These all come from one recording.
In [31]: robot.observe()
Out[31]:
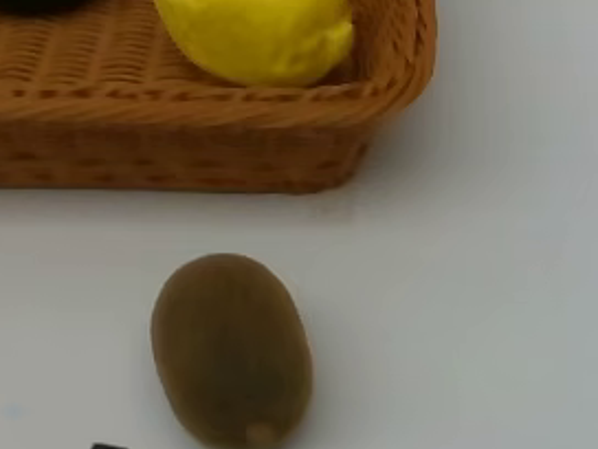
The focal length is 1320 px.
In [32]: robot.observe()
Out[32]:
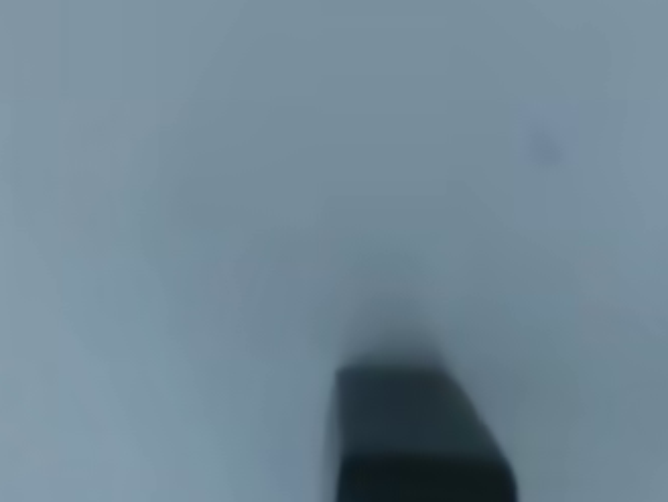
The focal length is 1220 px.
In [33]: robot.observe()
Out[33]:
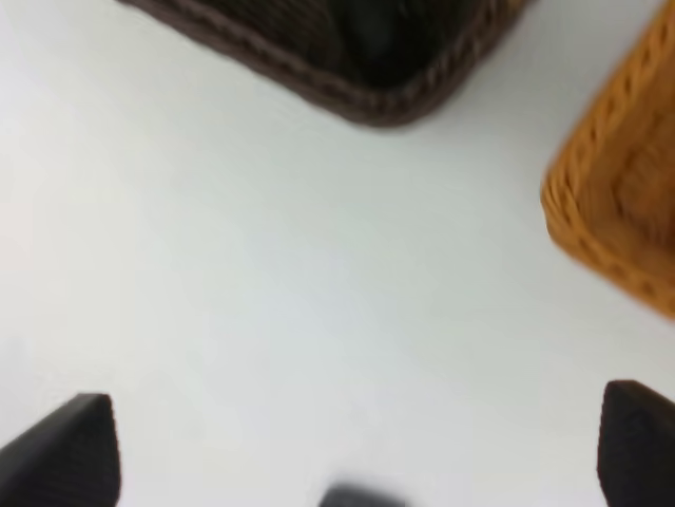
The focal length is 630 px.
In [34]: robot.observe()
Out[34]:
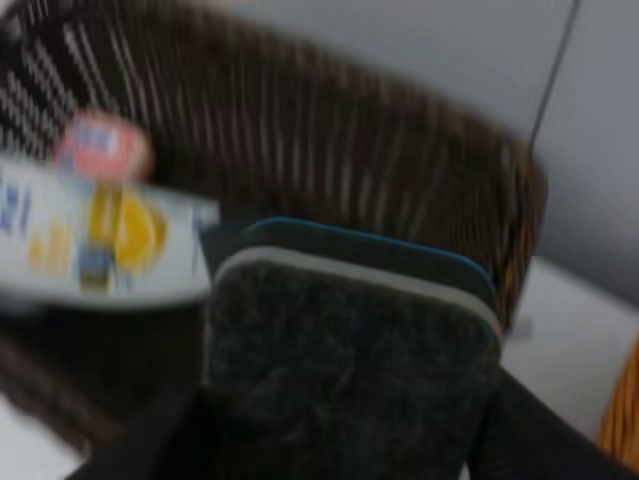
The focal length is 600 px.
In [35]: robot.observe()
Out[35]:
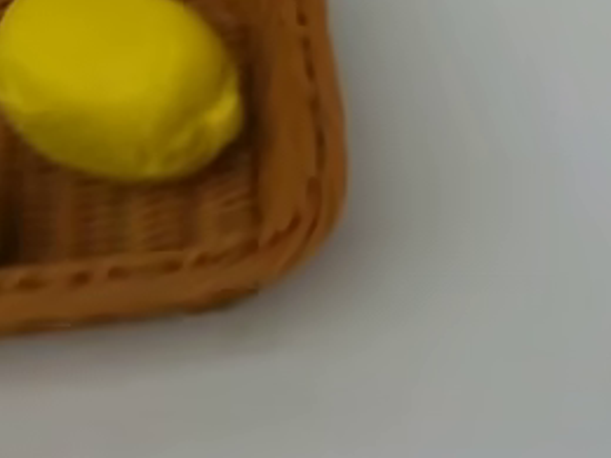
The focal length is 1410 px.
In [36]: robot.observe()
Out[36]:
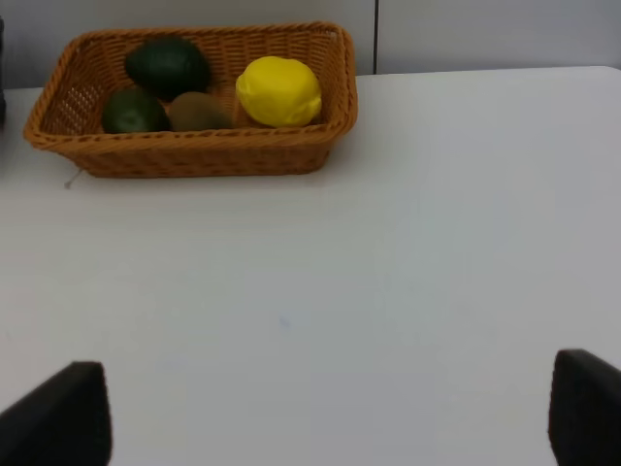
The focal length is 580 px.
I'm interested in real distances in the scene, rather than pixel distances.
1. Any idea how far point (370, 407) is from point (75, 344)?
8.9 inches
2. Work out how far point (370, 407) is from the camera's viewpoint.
15.5 inches
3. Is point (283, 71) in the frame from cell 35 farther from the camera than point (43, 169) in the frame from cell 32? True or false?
true
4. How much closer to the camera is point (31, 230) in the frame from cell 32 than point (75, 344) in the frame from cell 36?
5.1 inches
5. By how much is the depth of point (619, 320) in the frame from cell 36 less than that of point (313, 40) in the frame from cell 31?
5.5 inches
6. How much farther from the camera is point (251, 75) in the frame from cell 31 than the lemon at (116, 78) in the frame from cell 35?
5.0 inches
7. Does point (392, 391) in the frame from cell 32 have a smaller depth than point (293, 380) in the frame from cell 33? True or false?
true
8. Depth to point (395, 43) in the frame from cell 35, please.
21.3 inches
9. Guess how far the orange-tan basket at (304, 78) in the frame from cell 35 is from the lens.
17.6 inches
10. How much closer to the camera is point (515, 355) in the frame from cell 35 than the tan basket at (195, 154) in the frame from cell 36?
2.8 inches
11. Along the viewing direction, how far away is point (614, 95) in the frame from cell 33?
10.1 inches
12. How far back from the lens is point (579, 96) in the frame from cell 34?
10.9 inches
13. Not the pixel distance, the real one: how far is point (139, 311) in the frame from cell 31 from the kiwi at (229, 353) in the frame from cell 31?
3.4 inches
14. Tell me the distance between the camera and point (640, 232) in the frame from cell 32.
12.8 inches
